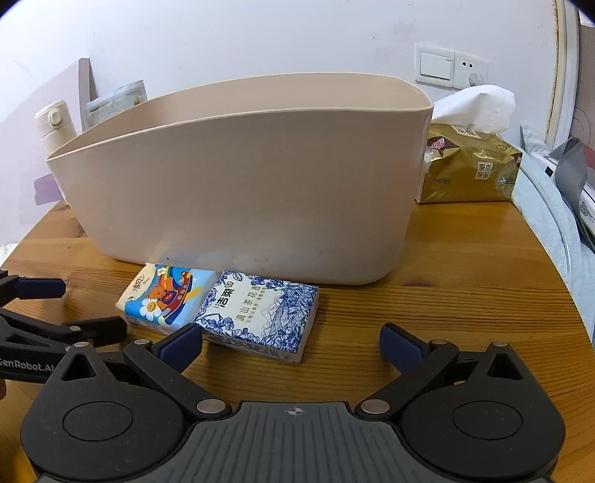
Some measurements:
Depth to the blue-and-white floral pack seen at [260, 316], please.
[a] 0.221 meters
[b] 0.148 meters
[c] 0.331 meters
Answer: [b]
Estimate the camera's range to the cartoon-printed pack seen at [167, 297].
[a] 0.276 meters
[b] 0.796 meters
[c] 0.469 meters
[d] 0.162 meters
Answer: [d]
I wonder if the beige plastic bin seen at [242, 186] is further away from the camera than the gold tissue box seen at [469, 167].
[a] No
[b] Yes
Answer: [a]
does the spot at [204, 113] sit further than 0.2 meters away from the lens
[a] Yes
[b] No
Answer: [a]
